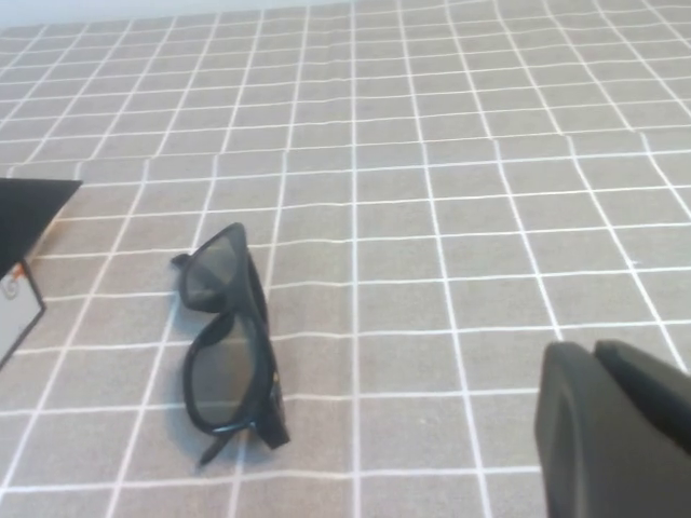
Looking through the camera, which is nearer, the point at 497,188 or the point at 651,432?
the point at 651,432

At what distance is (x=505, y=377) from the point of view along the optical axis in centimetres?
30.1

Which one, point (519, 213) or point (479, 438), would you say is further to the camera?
point (519, 213)

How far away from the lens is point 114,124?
1.734ft

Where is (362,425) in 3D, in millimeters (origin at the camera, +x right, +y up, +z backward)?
(11, -69, -283)

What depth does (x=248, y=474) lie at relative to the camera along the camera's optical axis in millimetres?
267

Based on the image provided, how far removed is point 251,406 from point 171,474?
0.138 ft

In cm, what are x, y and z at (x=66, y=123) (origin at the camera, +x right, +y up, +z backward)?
(-22.0, 11.7, -53.5)

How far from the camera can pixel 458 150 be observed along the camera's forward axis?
0.467m

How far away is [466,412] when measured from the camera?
286mm

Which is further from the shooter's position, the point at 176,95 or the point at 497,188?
the point at 176,95

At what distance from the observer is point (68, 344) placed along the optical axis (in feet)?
1.088

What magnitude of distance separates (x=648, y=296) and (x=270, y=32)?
0.486 metres

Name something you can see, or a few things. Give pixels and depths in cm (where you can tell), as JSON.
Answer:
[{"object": "glasses", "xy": [225, 372]}, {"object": "case", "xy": [24, 210], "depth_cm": 36.2}]

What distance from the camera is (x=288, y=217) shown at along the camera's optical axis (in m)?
0.412

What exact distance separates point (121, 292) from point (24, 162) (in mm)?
191

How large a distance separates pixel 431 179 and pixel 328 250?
0.334ft

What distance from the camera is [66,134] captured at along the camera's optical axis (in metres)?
0.519
